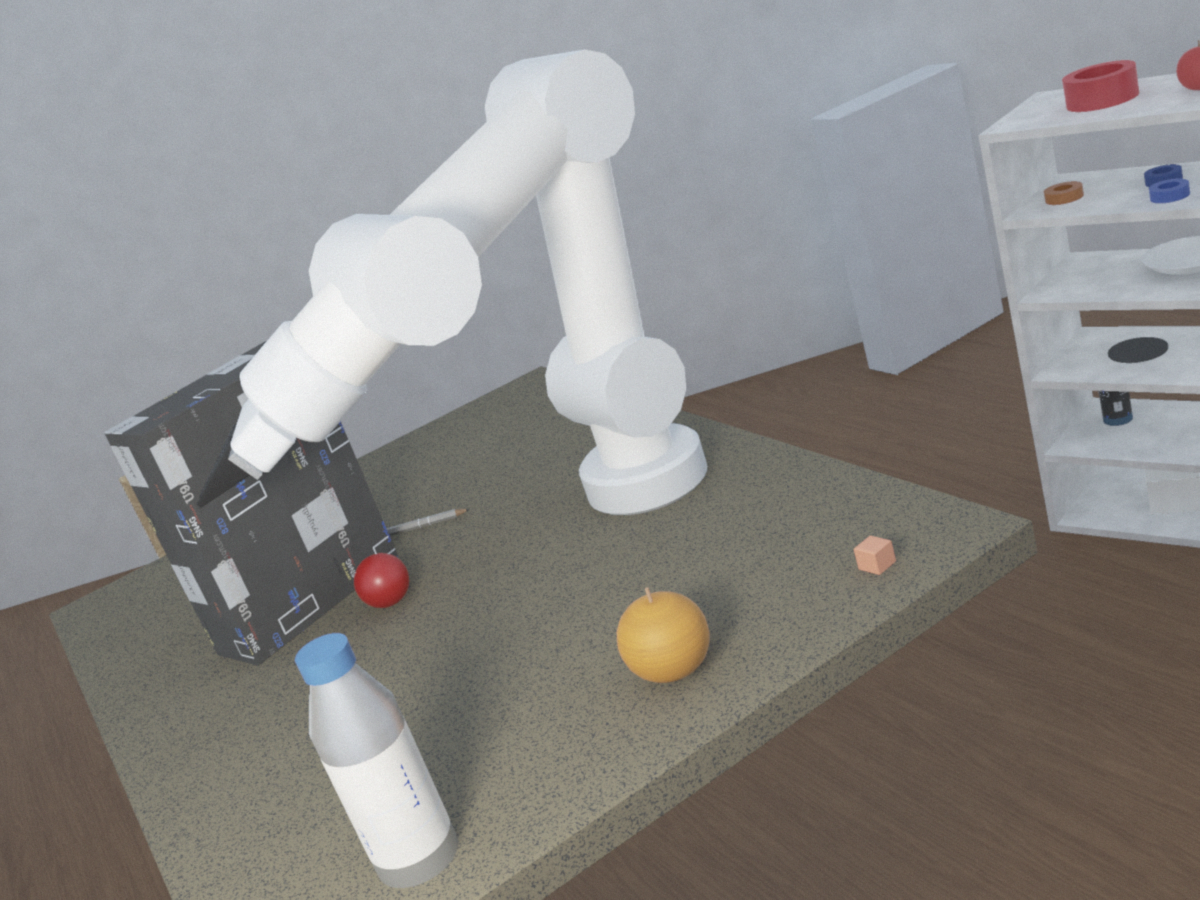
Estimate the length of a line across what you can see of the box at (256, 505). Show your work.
Physical size ≈ 17.5 cm
Opposite edges: (165, 552), (354, 456)
Size in the image = √((354 − 165)² + (552 − 456)²) = 212 px
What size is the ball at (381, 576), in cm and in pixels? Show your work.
Physical size ≈ 4.4 cm
Opposite edges: (381, 553), (381, 607)
Size in the image = 607 − 553 = 54 px
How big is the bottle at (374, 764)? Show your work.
Physical size ≈ 15.7 cm
Opposite edges: (315, 639), (429, 879)
Size in the image = √((429 − 315)² + (879 − 639)²) = 266 px
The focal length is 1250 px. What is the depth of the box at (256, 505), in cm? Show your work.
Distance from the camera = focal length × physical size ÷ size in the image = 1250 × 17.5 ÷ 212 = 103.2 cm
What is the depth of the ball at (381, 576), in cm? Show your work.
Distance from the camera = focal length × physical size ÷ size in the image = 1250 × 4.4 ÷ 54 = 101.9 cm
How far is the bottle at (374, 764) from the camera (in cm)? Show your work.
Distance from the camera = focal length × physical size ÷ size in the image = 1250 × 15.7 ÷ 266 = 73.8 cm
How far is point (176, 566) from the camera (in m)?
1.017
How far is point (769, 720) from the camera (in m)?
0.783
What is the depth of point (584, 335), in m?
1.020
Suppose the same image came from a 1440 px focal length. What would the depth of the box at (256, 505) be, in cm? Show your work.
Distance from the camera = focal length × physical size ÷ size in the image = 1440 × 17.5 ÷ 212 = 118.9 cm
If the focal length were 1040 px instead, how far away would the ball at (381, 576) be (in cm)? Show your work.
Distance from the camera = focal length × physical size ÷ size in the image = 1040 × 4.4 ÷ 54 = 84.7 cm
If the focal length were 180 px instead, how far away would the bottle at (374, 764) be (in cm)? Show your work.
Distance from the camera = focal length × physical size ÷ size in the image = 180 × 15.7 ÷ 266 = 10.6 cm
